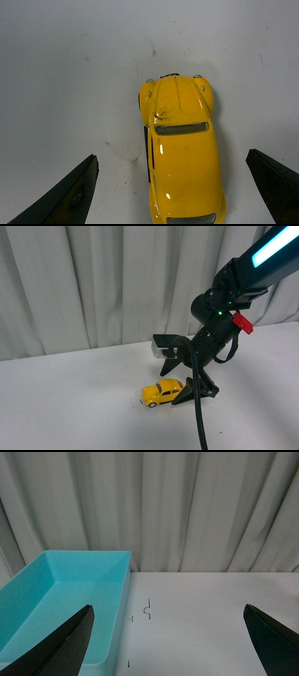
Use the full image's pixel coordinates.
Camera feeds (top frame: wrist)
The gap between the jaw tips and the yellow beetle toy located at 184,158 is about 0.012 meters.
